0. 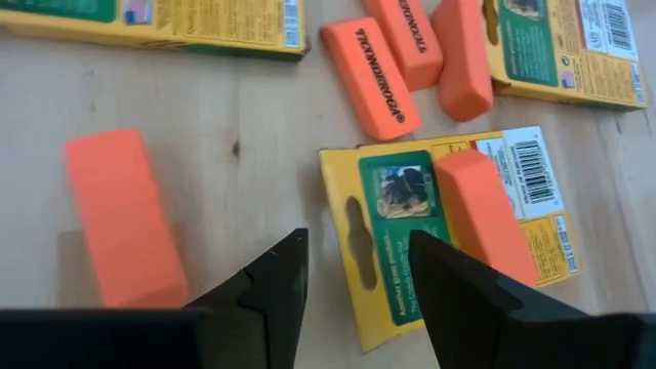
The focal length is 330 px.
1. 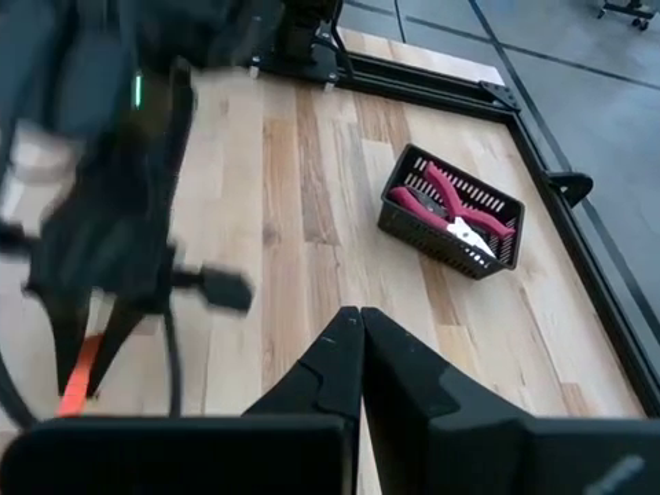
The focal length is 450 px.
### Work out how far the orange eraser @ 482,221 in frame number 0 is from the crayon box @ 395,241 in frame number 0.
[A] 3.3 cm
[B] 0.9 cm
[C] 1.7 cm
[A]

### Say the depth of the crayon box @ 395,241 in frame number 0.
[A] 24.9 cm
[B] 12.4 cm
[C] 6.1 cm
[B]

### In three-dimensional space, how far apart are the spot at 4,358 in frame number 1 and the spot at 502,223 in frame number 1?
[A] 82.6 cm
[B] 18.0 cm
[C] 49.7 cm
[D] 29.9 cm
[C]

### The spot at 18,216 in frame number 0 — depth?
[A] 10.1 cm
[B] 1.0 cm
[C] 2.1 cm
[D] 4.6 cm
[A]

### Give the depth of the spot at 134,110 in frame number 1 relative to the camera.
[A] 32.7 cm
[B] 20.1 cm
[B]

